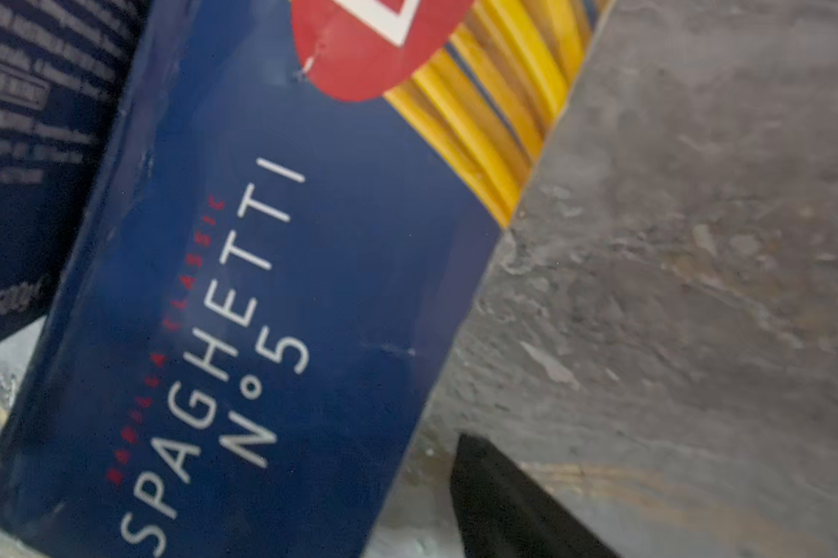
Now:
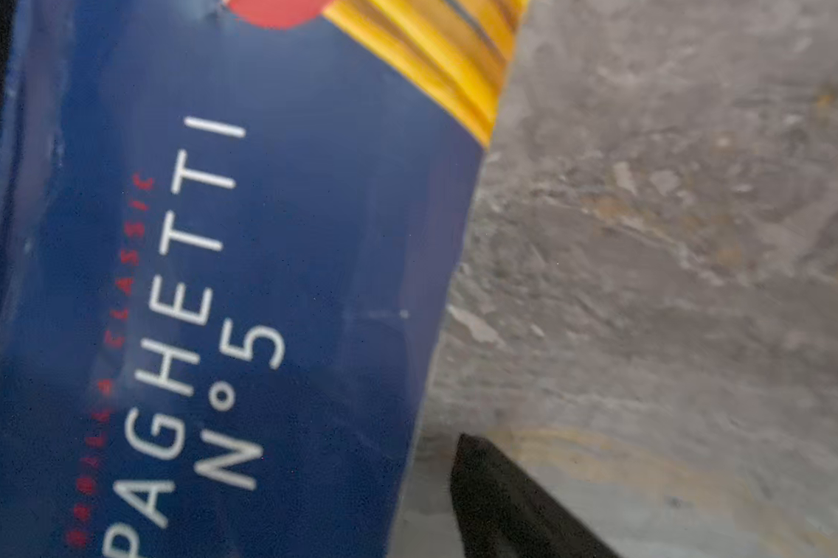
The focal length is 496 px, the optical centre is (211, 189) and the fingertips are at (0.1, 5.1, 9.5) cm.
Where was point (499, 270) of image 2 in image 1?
[576, 316]
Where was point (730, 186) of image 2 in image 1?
[812, 254]
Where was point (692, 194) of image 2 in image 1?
[773, 259]
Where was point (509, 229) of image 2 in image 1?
[588, 279]
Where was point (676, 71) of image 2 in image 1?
[759, 143]
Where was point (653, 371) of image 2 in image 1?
[728, 425]
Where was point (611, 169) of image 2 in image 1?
[691, 230]
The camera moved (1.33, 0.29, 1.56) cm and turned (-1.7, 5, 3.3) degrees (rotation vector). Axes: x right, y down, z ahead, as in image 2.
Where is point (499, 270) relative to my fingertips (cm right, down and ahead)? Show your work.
Same point in image 1: (576, 316)
Lens distortion: small
Corrected for the turn = (576, 316) rotated by (1.7, -5, -3.3) degrees = (517, 275)
Shift in x = 517 - 499 = 18 px
Pixels from centre = 517 - 211 = 306 px
Depth = (focal length * move right - pixels from centre * move ahead) / shift = (496 * 1.33 - 306 * 1.56) / 18 = (659.68 - 477.36) / 18 = 182.32 / 18 = 10.1 cm
Right of the camera = (x - centre x) * depth / focal length = (499 - 211) * 10.1 / 496 = 5.9 cm
Down from the camera = (y - centre y) * depth / focal length = (270 - 189) * 10.1 / 496 = 1.6 cm
From the fingertips = (right, down, depth) - fingertips = (5.9, 1.6, 10.1) - (0.1, 5.1, 9.5) = (5.8, -3.5, 0.6) cm
Between the fingers? no
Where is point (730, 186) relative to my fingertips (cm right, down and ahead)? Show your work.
Same point in image 1: (812, 254)
Lens distortion: small, but non-square pixels can throw off triangulation
Estimated depth: about 9.2 cm
Right of the camera = (x - centre x) * depth / focal length = (730 - 211) * 9.2 / 496 = 9.6 cm
Down from the camera = (y - centre y) * depth / focal length = (186 - 189) * 9.2 / 496 = -0.1 cm
From the fingertips = (right, down, depth) - fingertips = (9.6, -0.1, 9.2) - (0.1, 5.1, 9.5) = (9.5, -5.2, -0.3) cm
Between the fingers? no
